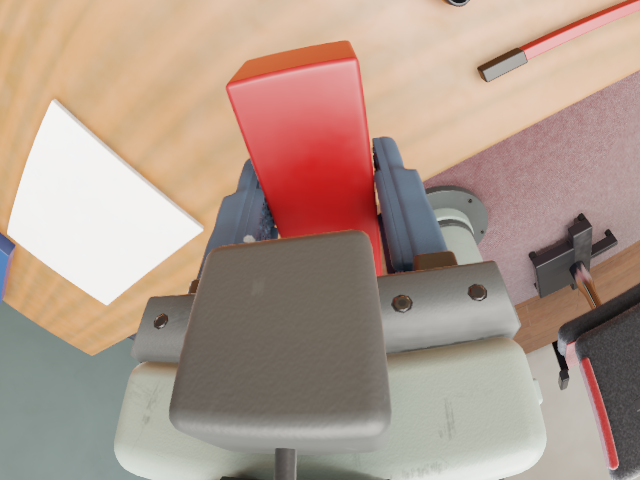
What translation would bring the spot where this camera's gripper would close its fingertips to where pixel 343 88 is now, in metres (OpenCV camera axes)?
(0.006, -0.015, -0.058)

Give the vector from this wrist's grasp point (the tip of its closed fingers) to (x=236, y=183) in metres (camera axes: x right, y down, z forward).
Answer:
(-0.094, -0.028, 0.192)

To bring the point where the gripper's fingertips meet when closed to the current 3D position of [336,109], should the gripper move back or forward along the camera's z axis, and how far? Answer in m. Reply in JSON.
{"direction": "back", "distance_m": 0.052}

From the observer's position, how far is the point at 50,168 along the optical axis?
306 millimetres

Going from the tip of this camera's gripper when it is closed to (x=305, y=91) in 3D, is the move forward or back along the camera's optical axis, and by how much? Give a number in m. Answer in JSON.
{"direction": "back", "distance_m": 0.057}

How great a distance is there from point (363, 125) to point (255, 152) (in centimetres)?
4.0

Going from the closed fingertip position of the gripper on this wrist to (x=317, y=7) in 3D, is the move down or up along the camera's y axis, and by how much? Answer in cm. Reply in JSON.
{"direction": "up", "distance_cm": 15.6}

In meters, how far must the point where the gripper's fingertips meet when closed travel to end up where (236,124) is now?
0.18

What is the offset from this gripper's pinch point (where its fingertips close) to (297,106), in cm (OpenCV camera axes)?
(-0.9, -1.0, -5.3)

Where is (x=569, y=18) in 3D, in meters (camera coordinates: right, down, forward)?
(0.240, -0.213, 0.192)

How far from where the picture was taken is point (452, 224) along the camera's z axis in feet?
3.97

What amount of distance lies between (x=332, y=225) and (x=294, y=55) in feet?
0.24

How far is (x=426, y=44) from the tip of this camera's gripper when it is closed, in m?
0.18

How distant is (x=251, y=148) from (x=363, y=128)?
1.61 inches

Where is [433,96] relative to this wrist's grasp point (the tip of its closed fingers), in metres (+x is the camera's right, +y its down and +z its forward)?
(0.106, -0.101, 0.117)

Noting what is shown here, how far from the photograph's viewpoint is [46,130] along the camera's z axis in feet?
0.88

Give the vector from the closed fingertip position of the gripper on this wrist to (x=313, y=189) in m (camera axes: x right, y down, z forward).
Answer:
(-0.004, 0.014, -0.028)

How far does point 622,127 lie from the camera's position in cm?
93.5

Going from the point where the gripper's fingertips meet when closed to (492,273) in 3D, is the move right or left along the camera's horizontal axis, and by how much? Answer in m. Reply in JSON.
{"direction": "right", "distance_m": 0.040}

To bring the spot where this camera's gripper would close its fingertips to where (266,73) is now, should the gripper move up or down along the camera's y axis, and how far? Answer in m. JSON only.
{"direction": "up", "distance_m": 0.020}
